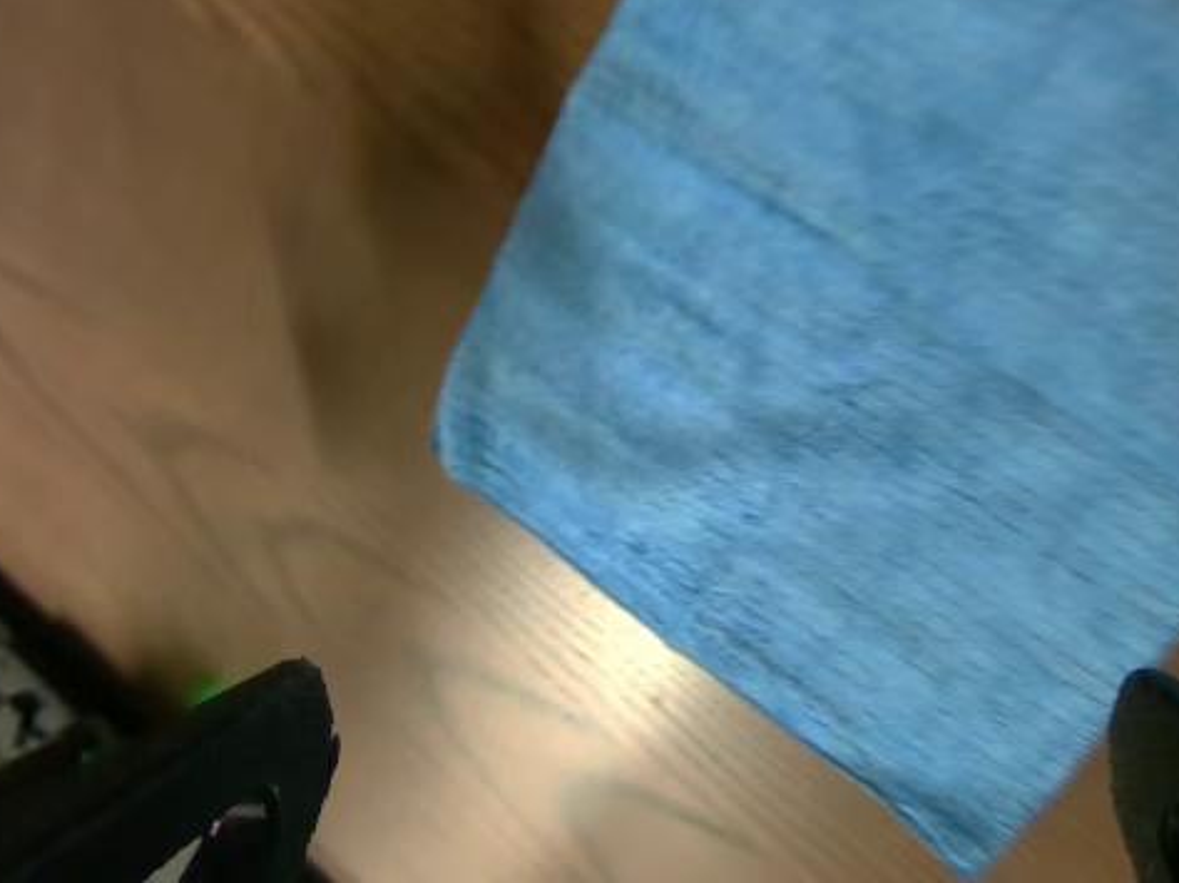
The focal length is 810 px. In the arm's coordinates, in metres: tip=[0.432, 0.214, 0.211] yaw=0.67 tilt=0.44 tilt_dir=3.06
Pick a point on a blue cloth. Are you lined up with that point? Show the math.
Blue cloth: pixel (993, 269)
Going straight down, the gripper lands at: (906, 452)
Error right in the image ≈ 0.029 m
Error up in the image ≈ 0.067 m
Image right, in the arm's axes = (cos(yaw), sin(yaw)) = (cos(0.67), sin(0.67)) = (0.784, 0.621)
Image up, in the arm's axes = (-sin(yaw), cos(yaw)) = (-0.621, 0.784)
Move = error right × image right + error up × image up = 0.029 × (0.784, 0.621) + 0.067 × (-0.621, 0.784) = (-0.019, 0.071) m
Target = tip + move = (0.432, 0.214) + (-0.019, 0.071) = (0.413, 0.285) m
Length of the move = √((-0.019)² + 0.071²) = 0.073 m
Lined up (within 0.02 m)? 0.073 ≥ 0.02, so no
